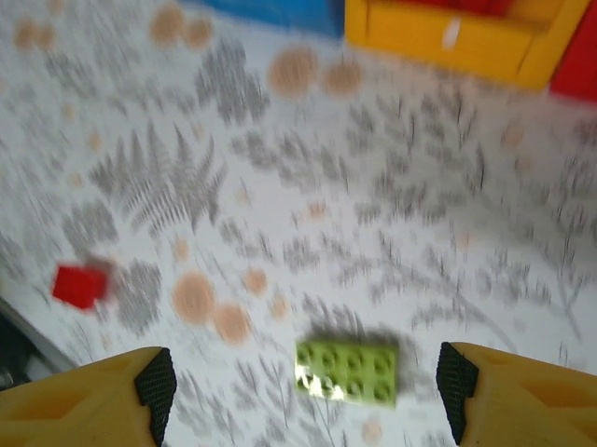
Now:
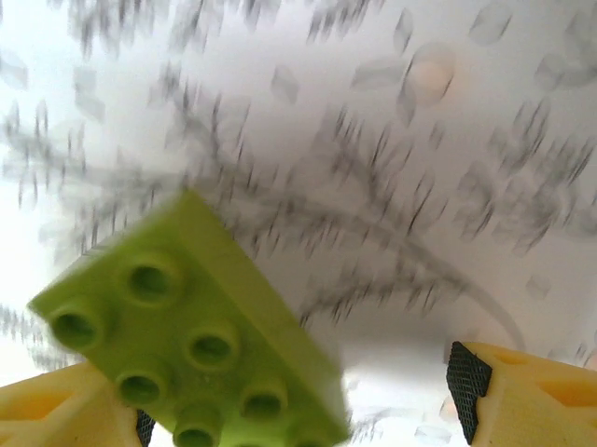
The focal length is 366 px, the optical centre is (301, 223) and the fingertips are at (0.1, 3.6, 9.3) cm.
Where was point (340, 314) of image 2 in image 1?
[429, 325]
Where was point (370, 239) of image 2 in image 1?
[441, 293]
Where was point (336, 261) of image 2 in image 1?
[428, 300]
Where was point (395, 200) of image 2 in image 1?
[451, 277]
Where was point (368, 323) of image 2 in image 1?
[441, 331]
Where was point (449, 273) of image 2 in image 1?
[475, 311]
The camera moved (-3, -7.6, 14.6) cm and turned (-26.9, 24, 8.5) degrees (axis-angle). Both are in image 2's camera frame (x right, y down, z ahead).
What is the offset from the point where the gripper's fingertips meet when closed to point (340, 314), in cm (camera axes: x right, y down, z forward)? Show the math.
In image 1: (429, 325)
Lens distortion: small
With the camera's turn undone = (429, 325) rotated by (26.9, -24, -8.5) degrees = (268, 139)
Shift in y = 139 - 314 = -175 px
Pixels from centre = 139 - 223 = -84 px
Depth = (focal length * move down - pixels from centre * move ahead) / shift = (366 * (-7.6) - (-84) * 14.6) / (-175) = (-2781.6 - (-1226.4)) / (-175) = -1555.2 / (-175) = 8.9 cm
Right of the camera = (x - centre x) * depth / focal length = (340 - 301) * 8.9 / 366 = 0.9 cm
Down from the camera = (y - centre y) * depth / focal length = (314 - 223) * 8.9 / 366 = 2.2 cm
Offset = (right, down, depth) - fingertips = (0.9, 2.2, 8.9) - (0.1, 3.6, 9.3) = (0.8, -1.4, -0.4) cm
Between the fingers? maybe
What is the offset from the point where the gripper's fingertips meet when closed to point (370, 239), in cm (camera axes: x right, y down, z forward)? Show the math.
In image 1: (441, 293)
Lens distortion: small
With the camera's turn undone = (441, 293) rotated by (26.9, -24, -8.5) degrees = (276, 107)
Shift in y = 107 - 239 = -132 px
Pixels from centre = 107 - 223 = -116 px
Depth = (focal length * move down - pixels from centre * move ahead) / shift = (366 * (-7.6) - (-116) * 14.6) / (-132) = (-2781.6 - (-1693.6)) / (-132) = -1088 / (-132) = 8.2 cm
Right of the camera = (x - centre x) * depth / focal length = (370 - 301) * 8.2 / 366 = 1.5 cm
Down from the camera = (y - centre y) * depth / focal length = (239 - 223) * 8.2 / 366 = 0.4 cm
Offset = (right, down, depth) - fingertips = (1.5, 0.4, 8.2) - (0.1, 3.6, 9.3) = (1.4, -3.2, -1.1) cm
Between the fingers? no
